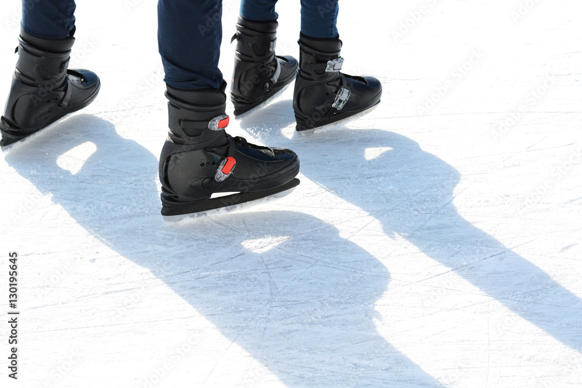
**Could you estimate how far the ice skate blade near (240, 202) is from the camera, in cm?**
175.2 centimeters

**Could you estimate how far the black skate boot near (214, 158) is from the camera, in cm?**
167.2 centimeters

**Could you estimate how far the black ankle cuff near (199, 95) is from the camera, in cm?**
159.1 centimeters

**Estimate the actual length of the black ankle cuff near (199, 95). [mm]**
112 millimeters

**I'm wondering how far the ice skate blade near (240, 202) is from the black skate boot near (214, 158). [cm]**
13.0 centimeters

